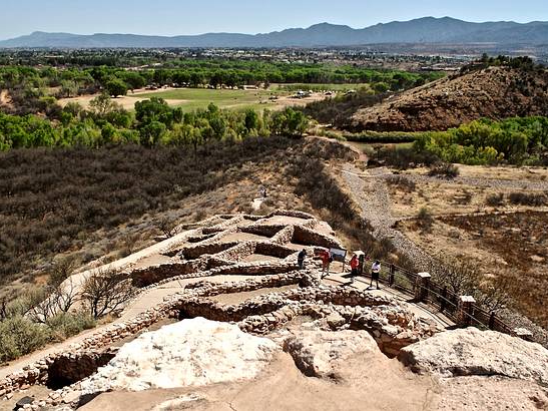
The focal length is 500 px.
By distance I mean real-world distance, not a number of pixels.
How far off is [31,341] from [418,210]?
96.7 ft

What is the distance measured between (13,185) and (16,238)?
1080 cm

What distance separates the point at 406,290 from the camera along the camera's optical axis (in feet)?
58.0

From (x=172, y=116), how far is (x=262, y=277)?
52.3 m

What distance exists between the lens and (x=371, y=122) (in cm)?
7150

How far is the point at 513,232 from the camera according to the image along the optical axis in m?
32.7

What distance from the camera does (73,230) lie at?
98.6ft

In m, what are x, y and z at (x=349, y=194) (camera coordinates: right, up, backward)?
(5.81, 0.81, -38.58)

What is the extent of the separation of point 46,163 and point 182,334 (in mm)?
37343

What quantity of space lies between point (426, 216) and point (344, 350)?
2640 cm

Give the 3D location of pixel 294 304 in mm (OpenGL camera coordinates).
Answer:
(596, -2938, -14837)

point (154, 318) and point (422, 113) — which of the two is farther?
point (422, 113)

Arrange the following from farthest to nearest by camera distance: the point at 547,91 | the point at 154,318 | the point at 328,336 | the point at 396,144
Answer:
the point at 547,91 > the point at 396,144 > the point at 154,318 > the point at 328,336

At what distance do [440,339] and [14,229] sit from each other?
87.0 ft

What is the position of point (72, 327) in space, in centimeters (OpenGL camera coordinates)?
(-601, -363, -1478)

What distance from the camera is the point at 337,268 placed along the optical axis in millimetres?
20019

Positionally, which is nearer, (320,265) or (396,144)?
(320,265)

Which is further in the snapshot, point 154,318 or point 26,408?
point 154,318

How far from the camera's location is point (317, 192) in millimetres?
35793

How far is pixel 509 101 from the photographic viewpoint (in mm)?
74715

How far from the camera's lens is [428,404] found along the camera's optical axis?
927 cm

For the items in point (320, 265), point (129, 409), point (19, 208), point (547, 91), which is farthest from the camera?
point (547, 91)

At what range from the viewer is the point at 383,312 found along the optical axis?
44.3 ft
